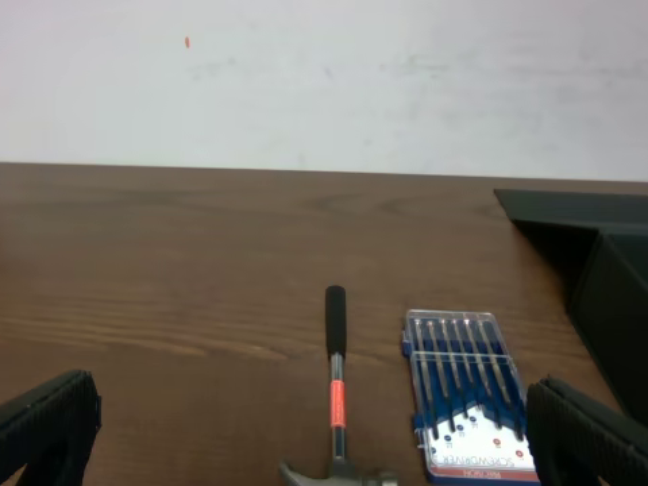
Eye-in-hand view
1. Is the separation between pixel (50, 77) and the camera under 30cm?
No
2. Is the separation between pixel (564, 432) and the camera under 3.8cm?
No
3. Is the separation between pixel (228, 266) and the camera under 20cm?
No
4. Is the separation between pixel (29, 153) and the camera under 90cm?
Yes
